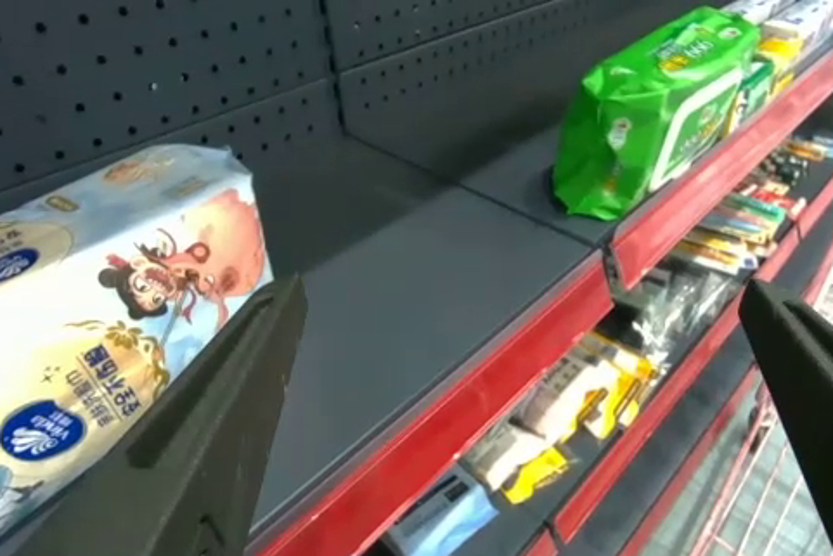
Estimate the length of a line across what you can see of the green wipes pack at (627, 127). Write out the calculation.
Actual size ≈ 20.2 cm
Endpoints: (553, 181), (758, 33)
Size in the image = √((758 - 553)² + (181 - 33)²) = 253 px
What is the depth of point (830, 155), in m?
1.29
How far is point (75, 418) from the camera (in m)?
0.24
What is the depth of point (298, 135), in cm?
50.9
